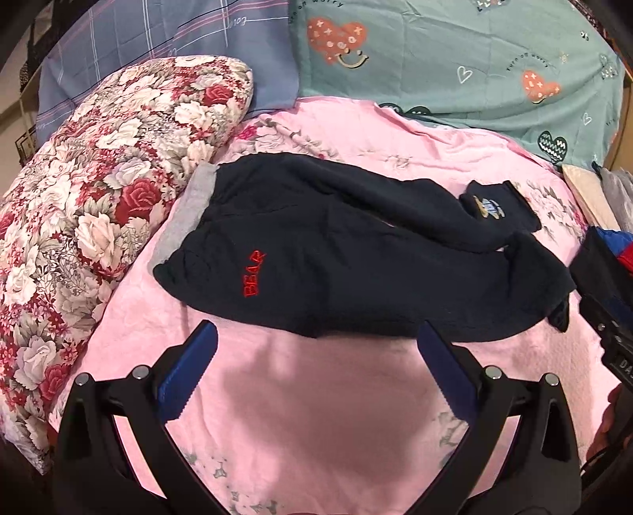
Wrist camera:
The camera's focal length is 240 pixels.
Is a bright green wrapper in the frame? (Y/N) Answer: N
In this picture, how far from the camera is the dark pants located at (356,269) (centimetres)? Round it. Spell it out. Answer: twenty-six centimetres
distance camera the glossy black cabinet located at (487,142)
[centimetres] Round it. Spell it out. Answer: not found
